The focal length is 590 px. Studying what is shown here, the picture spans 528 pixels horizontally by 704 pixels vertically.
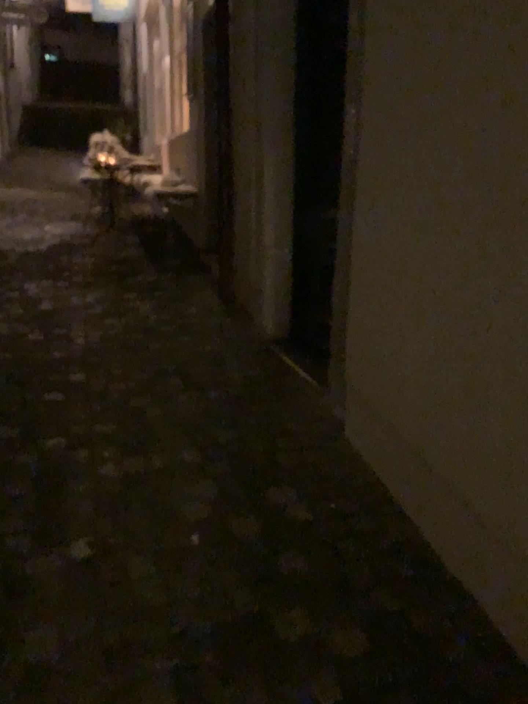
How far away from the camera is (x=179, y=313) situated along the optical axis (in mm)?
4023

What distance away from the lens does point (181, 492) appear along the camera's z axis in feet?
7.05

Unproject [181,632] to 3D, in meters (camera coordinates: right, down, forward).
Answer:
(-0.22, 0.76, 1.57)

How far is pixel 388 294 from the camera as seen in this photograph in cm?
207

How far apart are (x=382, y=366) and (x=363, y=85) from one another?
1.02 meters

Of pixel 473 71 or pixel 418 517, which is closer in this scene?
pixel 473 71

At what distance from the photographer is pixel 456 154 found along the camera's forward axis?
1.63m

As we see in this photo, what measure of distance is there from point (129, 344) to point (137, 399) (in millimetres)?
733

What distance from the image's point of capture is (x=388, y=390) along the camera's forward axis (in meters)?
2.11

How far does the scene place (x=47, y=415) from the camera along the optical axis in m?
2.64

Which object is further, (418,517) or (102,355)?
(102,355)

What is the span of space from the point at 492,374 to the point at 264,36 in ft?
8.56

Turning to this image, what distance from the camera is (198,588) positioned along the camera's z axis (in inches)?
67.2

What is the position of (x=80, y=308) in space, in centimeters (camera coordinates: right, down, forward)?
(-125, -25, 406)

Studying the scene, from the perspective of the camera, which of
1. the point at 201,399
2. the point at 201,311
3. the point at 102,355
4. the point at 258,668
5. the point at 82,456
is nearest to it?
the point at 258,668

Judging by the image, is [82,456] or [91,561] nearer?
[91,561]

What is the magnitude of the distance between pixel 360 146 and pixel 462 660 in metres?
1.70

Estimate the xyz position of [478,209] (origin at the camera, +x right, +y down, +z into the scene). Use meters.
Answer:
(0.56, -0.35, 1.55)

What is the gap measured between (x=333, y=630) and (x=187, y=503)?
71 centimetres

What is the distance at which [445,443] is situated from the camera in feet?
5.81

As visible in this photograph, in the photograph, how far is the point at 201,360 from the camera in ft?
10.8

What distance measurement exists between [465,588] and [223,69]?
3.68m

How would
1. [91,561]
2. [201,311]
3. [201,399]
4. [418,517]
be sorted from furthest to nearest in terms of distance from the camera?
[201,311] > [201,399] > [418,517] > [91,561]
